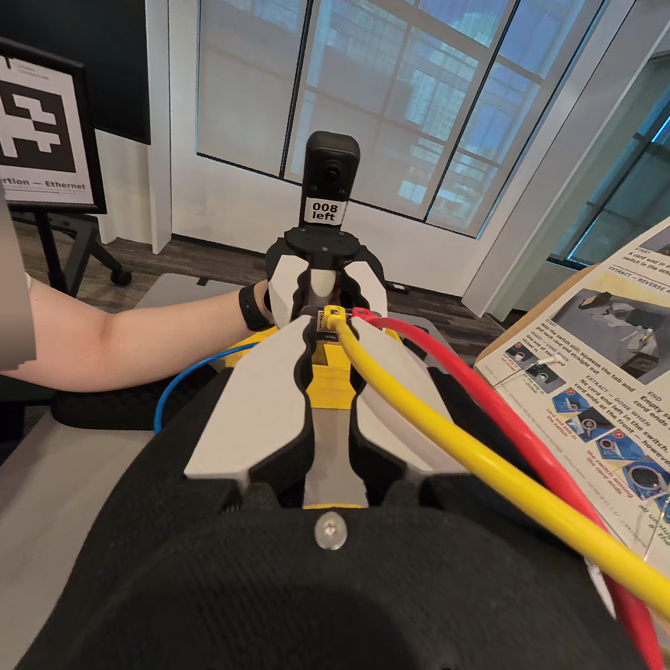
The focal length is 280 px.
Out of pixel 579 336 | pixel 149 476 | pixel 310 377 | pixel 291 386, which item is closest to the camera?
pixel 149 476

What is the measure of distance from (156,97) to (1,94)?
1.883 m

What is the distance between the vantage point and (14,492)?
10.66 inches

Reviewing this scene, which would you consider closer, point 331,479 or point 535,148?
point 331,479

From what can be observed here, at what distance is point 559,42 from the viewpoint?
2.384 metres

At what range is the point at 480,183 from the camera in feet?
9.611

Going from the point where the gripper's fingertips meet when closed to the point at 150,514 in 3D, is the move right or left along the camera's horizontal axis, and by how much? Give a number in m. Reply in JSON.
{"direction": "left", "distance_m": 0.036}

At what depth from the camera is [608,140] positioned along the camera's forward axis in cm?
256.5

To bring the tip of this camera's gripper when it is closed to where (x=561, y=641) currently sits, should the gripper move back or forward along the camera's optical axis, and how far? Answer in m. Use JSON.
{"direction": "back", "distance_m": 0.106}

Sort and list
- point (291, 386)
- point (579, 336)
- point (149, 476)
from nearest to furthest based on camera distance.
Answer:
point (149, 476) → point (291, 386) → point (579, 336)

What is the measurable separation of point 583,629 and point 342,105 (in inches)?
120.54

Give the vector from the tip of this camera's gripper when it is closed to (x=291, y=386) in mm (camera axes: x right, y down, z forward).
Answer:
(-12, 23, -58)

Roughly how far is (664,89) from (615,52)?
1.643 ft

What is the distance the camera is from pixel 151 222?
235.5 cm

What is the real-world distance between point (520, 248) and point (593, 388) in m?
3.237

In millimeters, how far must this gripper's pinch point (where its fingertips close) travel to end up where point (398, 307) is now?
2781

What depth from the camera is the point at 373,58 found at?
2.239 m

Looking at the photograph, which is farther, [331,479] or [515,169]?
[515,169]

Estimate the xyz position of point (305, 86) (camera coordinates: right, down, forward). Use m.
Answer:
(-0.237, -1.997, 2.261)

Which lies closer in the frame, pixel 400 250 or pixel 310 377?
pixel 310 377

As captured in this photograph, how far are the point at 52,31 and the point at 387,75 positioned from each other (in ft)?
7.452

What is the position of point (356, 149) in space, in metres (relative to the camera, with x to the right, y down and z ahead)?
(0.017, -0.150, 0.228)

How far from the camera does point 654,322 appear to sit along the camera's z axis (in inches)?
11.54

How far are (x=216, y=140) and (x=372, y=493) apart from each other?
9.437ft

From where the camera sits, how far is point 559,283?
146.98 inches

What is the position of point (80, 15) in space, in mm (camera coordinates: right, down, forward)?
(-807, -1014, 891)

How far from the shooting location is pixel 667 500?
0.776ft
